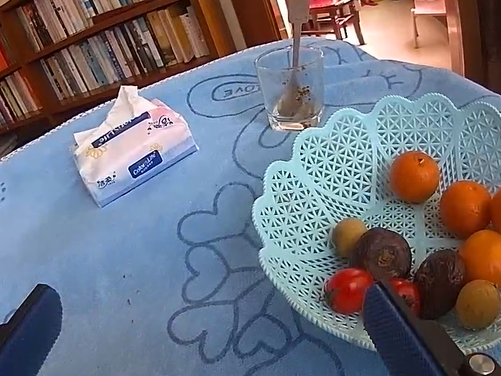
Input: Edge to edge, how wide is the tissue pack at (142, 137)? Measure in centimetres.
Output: About 12.1 cm
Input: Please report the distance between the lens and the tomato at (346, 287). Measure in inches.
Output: About 7.5 in
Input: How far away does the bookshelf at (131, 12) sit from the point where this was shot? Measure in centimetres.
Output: About 122.7 cm
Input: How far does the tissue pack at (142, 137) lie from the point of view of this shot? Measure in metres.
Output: About 0.392 m
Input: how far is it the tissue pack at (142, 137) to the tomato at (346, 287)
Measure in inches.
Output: About 10.6 in
